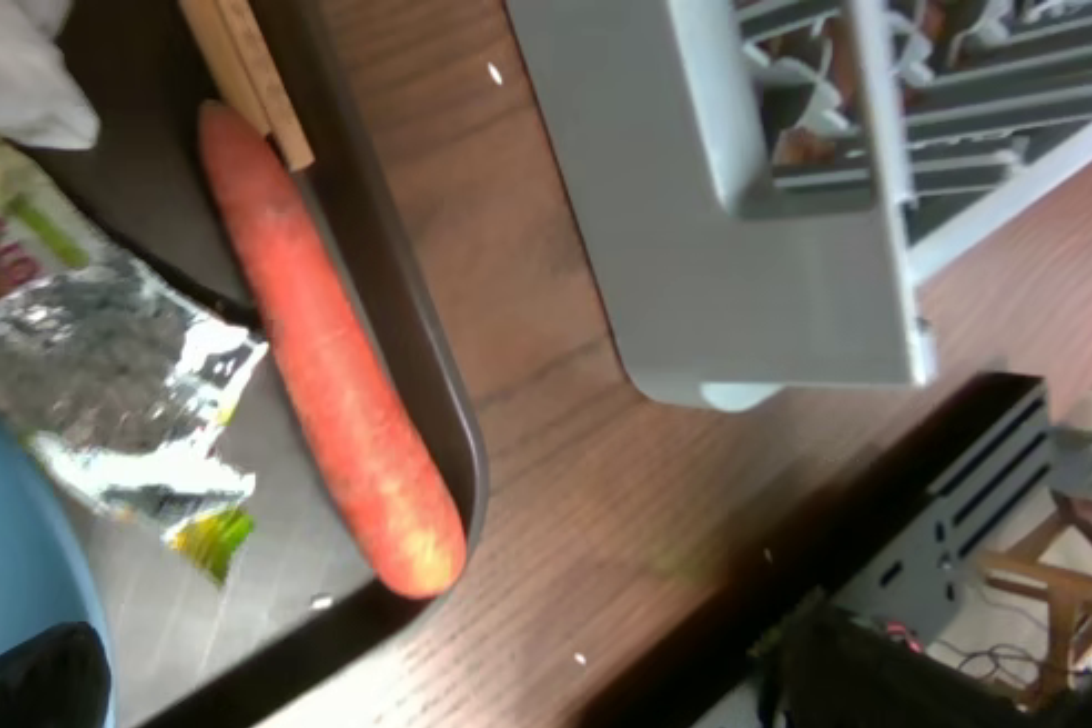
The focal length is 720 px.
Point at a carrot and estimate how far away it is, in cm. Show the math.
Position in the image: (391, 498)
Edge pixels: (200, 114), (438, 590)
Span in the image = √((438 - 200)² + (590 - 114)²) = 532 px
Real span ≈ 13.3 cm
Distance from the camera = focal length · real span / span in the image = 720 · 13.3 / 532 = 18.0 cm
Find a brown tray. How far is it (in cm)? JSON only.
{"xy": [225, 651], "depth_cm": 19.9}
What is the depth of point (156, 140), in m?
0.171
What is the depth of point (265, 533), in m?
0.199
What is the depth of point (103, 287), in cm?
16.0
